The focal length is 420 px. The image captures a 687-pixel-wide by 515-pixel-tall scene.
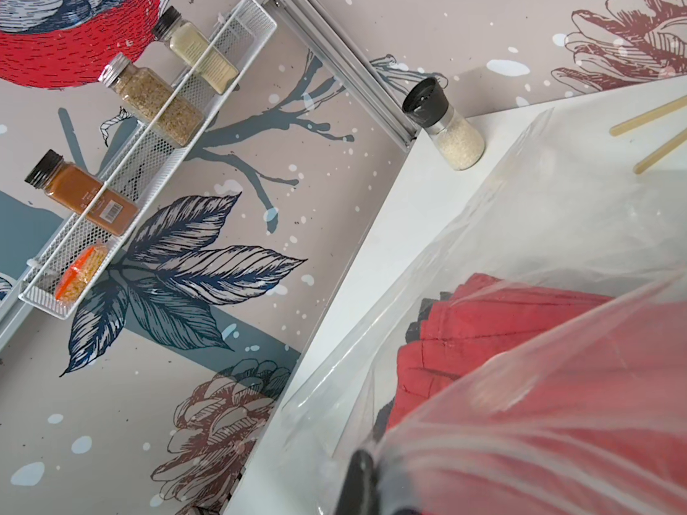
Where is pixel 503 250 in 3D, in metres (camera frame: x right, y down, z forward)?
(0.198, -0.009, 0.500)

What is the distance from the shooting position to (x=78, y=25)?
564 mm

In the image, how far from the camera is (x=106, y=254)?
0.518 meters

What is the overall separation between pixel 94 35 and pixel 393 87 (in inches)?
19.06

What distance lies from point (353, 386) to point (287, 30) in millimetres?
561

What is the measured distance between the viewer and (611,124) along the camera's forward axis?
1.532ft

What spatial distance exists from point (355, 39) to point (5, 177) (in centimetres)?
55.1

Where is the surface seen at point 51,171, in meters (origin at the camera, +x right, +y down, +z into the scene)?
(-0.317, -0.089, 0.472)

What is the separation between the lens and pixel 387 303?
601mm

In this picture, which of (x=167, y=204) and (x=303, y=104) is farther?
(x=303, y=104)

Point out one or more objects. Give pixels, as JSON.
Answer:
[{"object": "folded red trousers", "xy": [578, 379]}]

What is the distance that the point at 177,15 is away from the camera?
1.728ft

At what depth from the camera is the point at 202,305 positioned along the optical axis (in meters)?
0.692

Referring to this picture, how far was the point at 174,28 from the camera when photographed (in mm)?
523

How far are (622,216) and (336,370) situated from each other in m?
0.409

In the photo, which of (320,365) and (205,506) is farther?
(205,506)

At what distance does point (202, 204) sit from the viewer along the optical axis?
676 mm
